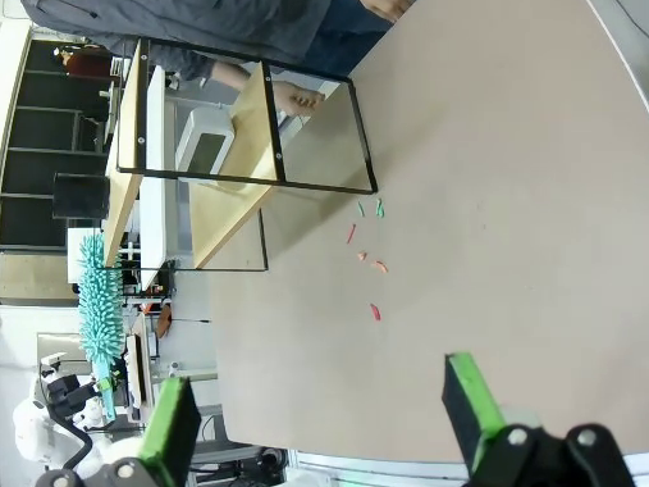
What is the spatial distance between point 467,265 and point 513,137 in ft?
0.529

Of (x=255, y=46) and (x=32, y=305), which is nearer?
(x=255, y=46)

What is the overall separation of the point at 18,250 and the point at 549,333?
4.701 meters

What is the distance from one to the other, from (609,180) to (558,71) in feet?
0.407

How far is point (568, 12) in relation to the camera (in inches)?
14.93

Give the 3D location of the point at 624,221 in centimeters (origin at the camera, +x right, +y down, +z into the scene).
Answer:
(25.9, -1.8, 34.6)

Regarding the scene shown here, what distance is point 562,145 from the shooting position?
1.341ft

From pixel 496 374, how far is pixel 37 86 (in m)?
5.102

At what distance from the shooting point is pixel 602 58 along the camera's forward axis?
0.354 meters

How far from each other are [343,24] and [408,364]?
24.19 inches

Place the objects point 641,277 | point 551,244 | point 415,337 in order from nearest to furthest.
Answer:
point 641,277
point 551,244
point 415,337

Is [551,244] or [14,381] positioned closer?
[551,244]

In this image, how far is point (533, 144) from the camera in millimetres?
446

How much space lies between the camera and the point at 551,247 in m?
0.427

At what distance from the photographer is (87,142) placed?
14.041 ft

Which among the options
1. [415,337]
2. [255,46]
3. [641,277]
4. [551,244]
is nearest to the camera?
[641,277]

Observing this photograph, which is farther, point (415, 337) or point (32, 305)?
point (32, 305)

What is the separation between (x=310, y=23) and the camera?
2.545 feet

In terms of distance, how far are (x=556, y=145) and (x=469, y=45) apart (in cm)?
18.3

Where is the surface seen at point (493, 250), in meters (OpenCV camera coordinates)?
(0.191, 0.008, 0.506)

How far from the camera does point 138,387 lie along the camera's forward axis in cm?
239.9

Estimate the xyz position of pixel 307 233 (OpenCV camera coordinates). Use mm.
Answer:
(-32, -19, 905)

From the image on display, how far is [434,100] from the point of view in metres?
0.587
